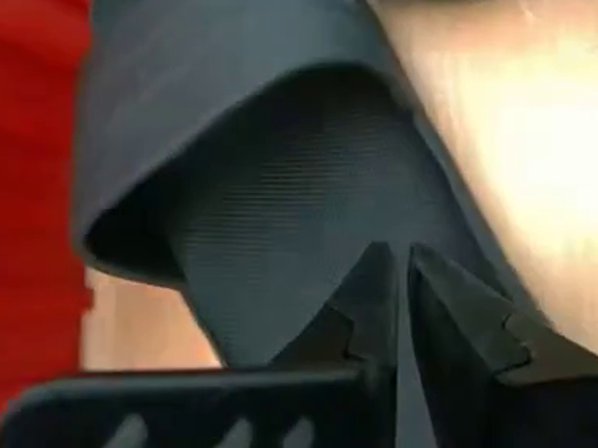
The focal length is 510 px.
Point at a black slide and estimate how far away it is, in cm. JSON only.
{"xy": [263, 162], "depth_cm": 14.8}
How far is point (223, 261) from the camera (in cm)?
14.9
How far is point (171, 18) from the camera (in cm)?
13.7
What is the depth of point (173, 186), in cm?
15.2
